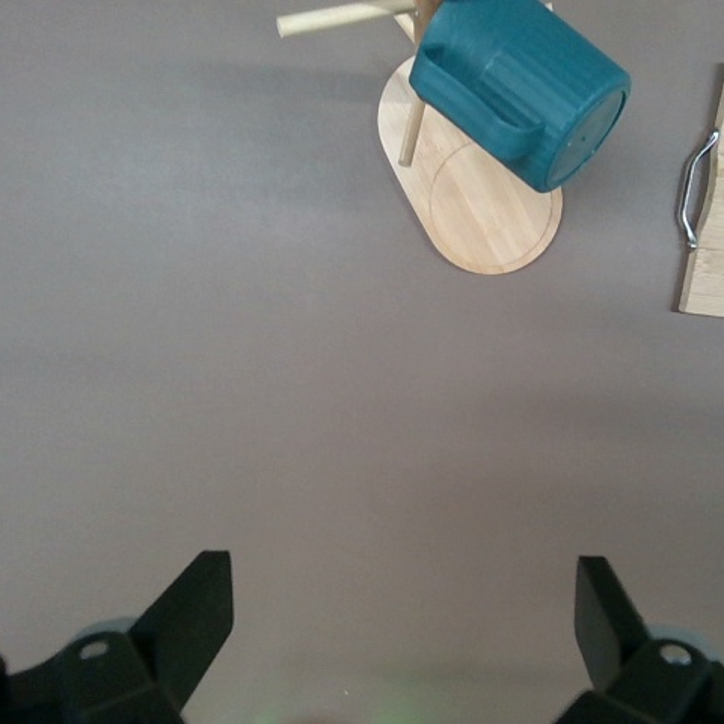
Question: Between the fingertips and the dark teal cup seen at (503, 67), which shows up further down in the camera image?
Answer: The fingertips.

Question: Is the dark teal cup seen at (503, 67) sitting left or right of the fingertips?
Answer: Right.

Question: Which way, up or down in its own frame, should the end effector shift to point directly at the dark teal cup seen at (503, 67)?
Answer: Up.

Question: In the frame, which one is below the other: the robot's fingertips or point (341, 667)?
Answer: Point (341, 667).

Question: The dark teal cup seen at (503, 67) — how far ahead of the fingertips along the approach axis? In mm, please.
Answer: 146 mm.

